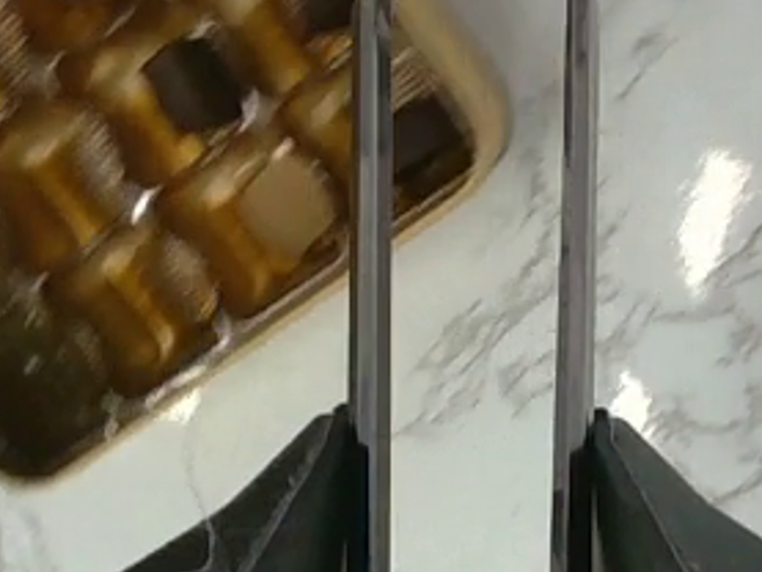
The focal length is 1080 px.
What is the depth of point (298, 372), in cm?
35.1
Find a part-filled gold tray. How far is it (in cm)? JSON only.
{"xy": [12, 6], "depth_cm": 29.9}
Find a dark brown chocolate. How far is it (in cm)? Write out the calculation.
Location: (196, 89)
Endpoints: (170, 44), (218, 128)
Apparent size = √((218 - 170)² + (128 - 44)²) = 97 px
True size ≈ 2.6 cm
Distance from the camera = focal length × true size / apparent size = 1080 × 2.6 / 97 = 28.9 cm
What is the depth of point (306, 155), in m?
0.312
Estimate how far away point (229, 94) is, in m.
0.303
